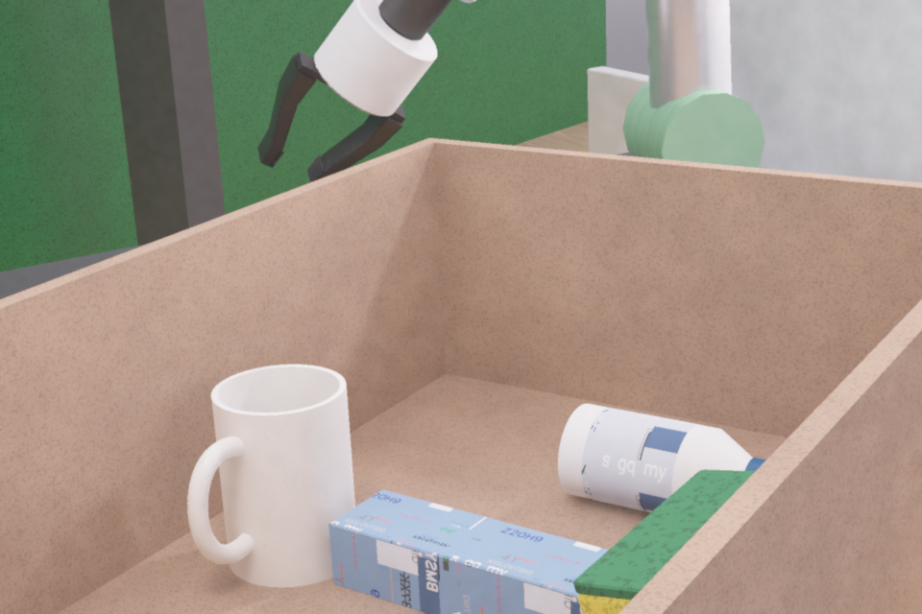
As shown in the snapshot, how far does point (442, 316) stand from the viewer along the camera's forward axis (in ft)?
3.397

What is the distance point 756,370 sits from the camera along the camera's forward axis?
3.014 feet

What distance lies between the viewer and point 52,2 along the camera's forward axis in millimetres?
4026

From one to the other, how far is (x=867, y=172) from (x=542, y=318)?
1.924ft

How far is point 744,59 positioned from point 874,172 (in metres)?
0.209

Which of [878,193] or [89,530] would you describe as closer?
[89,530]

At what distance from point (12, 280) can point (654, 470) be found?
0.735 m

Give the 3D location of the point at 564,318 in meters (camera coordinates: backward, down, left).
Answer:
(-0.983, 0.007, -0.068)

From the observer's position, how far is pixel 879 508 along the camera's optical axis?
1.957 feet

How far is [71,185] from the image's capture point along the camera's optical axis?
417.8 cm

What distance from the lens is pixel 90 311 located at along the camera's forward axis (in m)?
0.748

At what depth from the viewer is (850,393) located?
55.4 cm

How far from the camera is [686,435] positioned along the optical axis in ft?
2.642

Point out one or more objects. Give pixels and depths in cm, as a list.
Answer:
- bottle (640,456): 80.8 cm

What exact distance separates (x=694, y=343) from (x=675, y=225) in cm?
7.7

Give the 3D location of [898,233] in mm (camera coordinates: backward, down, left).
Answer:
(-844, -42, -249)

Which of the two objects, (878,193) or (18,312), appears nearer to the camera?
(18,312)

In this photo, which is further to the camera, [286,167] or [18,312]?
[286,167]
